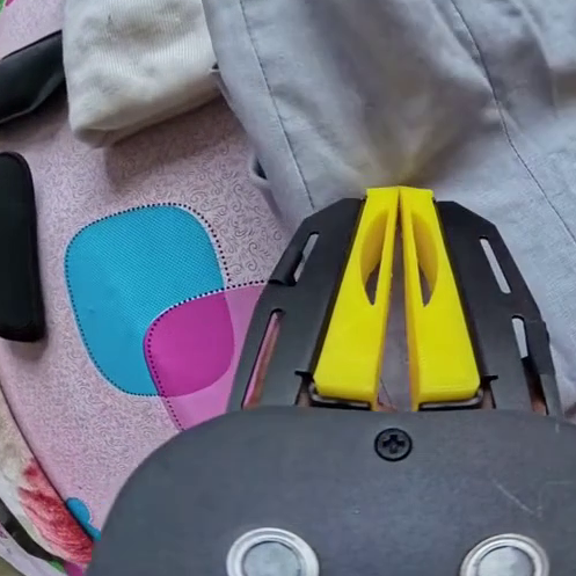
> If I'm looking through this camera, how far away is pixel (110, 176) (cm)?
20
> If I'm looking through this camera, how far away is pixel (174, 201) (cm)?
19
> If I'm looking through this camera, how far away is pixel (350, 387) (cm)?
7
